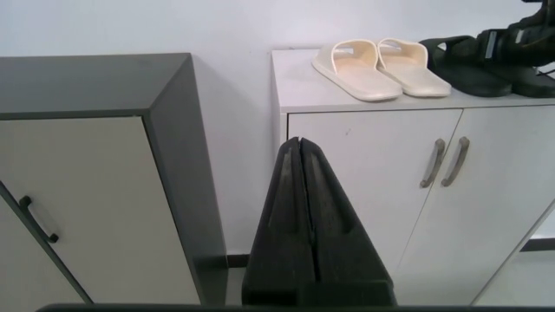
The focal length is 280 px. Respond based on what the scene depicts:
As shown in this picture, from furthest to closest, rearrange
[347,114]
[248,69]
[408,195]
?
[248,69] → [408,195] → [347,114]

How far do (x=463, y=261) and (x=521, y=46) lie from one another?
517 mm

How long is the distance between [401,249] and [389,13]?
1.817ft

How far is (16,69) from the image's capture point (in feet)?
1.854

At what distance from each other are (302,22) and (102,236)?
2.083ft

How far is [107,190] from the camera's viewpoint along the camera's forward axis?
491mm

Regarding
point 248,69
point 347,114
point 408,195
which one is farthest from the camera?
point 248,69

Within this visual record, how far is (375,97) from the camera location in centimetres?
41.0

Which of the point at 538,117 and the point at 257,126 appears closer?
the point at 538,117

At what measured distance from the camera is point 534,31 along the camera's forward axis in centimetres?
42.5

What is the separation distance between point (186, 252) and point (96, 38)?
52.4cm

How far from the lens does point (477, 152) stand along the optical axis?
486 millimetres

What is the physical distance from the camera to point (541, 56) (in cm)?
42.4

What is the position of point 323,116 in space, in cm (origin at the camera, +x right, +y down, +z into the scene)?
(7.5, -6.7, 42.4)

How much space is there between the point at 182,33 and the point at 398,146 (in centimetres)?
52.5

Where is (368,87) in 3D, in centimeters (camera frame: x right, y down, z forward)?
(14.8, -11.4, 43.1)

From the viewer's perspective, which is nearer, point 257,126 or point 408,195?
point 408,195

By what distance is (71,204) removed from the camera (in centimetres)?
51.1

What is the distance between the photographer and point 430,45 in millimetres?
545

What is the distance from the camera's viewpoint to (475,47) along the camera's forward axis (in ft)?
1.612

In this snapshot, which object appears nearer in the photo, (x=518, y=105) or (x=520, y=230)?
(x=518, y=105)

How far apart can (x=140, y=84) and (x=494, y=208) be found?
29.27 inches

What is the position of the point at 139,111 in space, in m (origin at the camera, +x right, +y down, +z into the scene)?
(-0.196, -0.072, 0.407)
